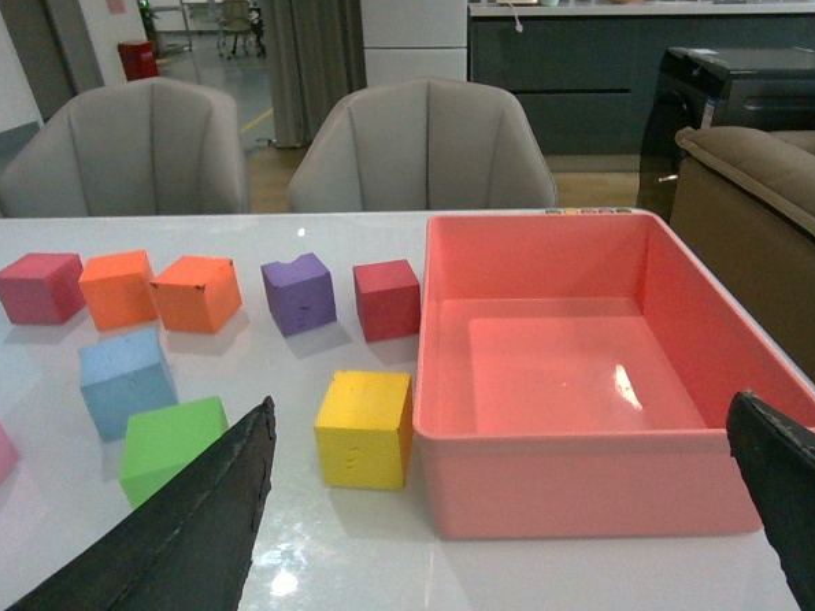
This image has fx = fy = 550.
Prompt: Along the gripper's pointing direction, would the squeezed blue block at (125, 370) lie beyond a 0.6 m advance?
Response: no

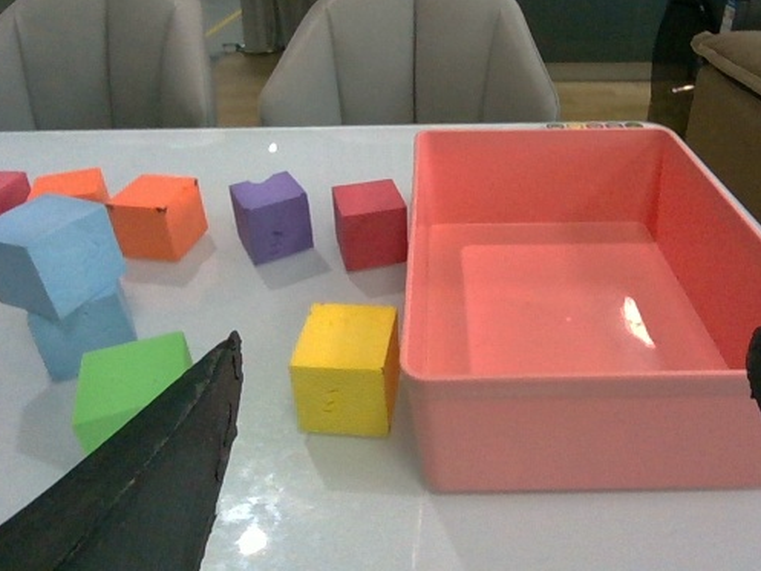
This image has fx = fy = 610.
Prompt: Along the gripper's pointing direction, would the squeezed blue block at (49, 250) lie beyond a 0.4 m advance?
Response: no

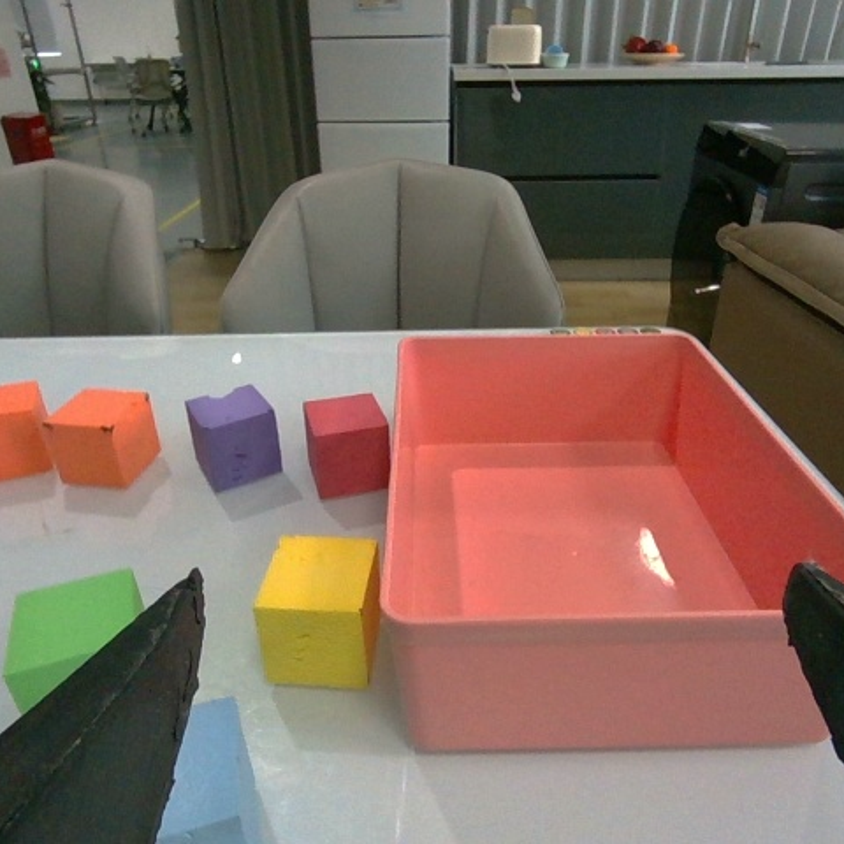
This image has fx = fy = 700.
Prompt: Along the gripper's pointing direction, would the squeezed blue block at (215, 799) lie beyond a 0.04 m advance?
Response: yes

